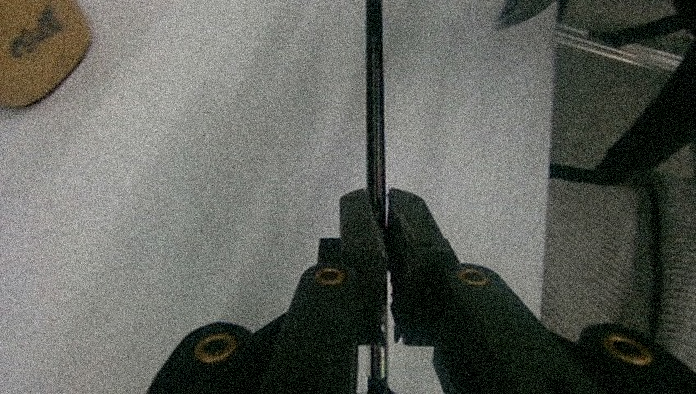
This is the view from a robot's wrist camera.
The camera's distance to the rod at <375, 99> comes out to 10.2 centimetres.
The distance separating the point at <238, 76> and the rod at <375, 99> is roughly 15.8 centimetres.
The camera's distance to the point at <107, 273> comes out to 17.6 centimetres.
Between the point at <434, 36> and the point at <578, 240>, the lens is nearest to the point at <434, 36>.
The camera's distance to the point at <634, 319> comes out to 26.5 centimetres.
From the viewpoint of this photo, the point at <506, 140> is 22.9 centimetres away.
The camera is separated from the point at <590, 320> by 27.1 centimetres.
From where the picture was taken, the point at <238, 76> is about 23.0 centimetres away.
